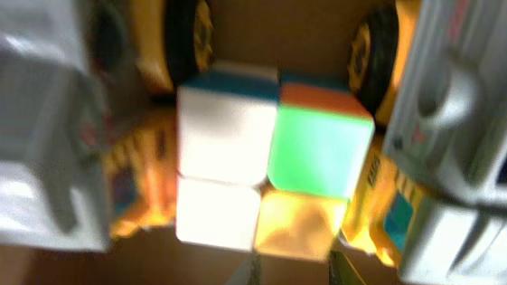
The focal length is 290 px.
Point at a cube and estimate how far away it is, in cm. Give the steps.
Pixel: (323, 128)
Opposite edges: (274, 134), (367, 150)
Size in the image = √((367 − 274)² + (150 − 134)²) = 94 px
Physical size ≈ 2.5 cm
Distance = focal length × physical size ÷ size in the image = 290 × 2.5 ÷ 94 = 7.7 cm
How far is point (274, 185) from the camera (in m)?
0.08
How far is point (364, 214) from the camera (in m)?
0.10
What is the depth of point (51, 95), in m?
0.05
